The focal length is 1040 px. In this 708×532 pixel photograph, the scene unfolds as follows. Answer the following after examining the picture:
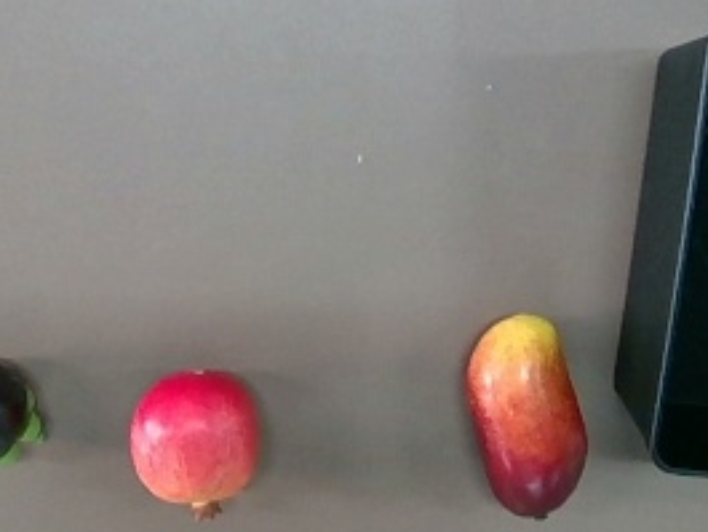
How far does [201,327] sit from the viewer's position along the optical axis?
64.4 centimetres

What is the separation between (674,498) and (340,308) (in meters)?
0.248

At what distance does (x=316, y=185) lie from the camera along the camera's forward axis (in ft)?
2.072

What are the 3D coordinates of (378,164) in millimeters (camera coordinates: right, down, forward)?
(14, -62, 631)

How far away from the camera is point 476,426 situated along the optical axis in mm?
638

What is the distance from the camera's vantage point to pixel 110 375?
647mm

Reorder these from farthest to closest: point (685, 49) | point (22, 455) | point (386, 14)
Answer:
point (22, 455) → point (386, 14) → point (685, 49)

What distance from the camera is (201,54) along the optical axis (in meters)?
0.612

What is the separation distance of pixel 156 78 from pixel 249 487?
263 mm

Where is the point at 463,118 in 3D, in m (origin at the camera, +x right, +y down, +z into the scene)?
(0.066, -0.090, 0.629)

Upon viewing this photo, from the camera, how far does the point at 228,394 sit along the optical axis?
60.8 centimetres

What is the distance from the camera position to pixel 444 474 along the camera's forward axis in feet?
2.204

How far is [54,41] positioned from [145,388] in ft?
0.726

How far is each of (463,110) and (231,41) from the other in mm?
147

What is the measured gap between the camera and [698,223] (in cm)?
65.2

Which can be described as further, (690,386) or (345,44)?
(690,386)

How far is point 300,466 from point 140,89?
256 mm

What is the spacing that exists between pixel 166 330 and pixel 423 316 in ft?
0.522

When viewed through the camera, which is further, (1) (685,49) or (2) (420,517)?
(2) (420,517)

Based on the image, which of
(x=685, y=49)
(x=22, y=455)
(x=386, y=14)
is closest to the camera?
(x=685, y=49)

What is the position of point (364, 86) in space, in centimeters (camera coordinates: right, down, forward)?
(0.6, -10.8, 62.1)

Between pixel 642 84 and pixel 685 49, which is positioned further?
pixel 642 84

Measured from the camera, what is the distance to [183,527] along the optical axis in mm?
669
